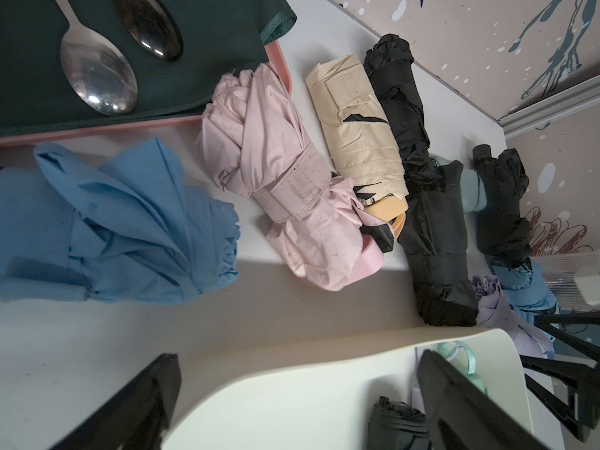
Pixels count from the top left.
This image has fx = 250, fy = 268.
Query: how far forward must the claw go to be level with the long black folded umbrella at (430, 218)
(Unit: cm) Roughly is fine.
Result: 19 centimetres
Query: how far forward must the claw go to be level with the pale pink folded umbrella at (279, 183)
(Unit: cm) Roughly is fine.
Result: 11 centimetres
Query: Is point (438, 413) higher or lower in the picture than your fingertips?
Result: Lower
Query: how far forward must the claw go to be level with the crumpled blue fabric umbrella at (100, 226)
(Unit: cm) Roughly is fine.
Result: 4 centimetres
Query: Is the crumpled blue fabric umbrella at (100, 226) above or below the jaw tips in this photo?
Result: Above
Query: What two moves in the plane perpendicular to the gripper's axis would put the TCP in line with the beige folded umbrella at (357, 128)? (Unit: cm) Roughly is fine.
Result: Right: 6 centimetres, up: 5 centimetres
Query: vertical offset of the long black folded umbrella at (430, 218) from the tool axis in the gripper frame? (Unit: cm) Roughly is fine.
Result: Down: 4 centimetres
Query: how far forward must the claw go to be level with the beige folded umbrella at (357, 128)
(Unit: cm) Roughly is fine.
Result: 20 centimetres
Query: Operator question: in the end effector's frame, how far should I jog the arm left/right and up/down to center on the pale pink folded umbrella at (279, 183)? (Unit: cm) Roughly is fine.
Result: Left: 1 centimetre, up: 3 centimetres
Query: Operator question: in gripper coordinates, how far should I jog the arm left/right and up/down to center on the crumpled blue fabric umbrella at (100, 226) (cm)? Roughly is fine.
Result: Left: 9 centimetres, up: 3 centimetres
